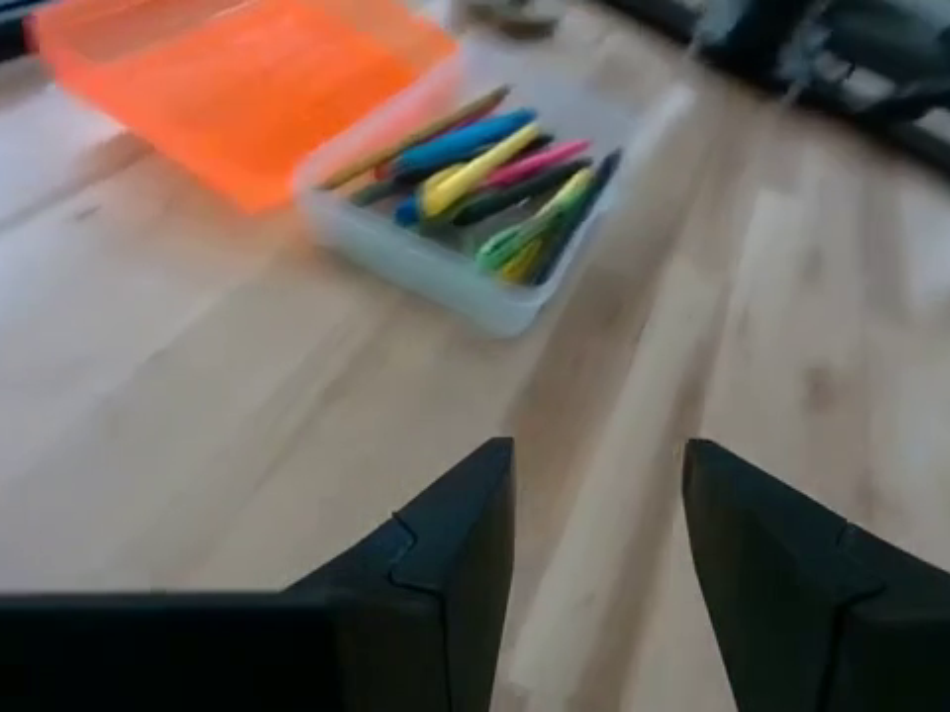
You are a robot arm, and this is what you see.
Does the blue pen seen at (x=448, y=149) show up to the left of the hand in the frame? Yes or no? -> Yes
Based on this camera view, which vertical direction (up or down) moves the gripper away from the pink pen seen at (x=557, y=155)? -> Down
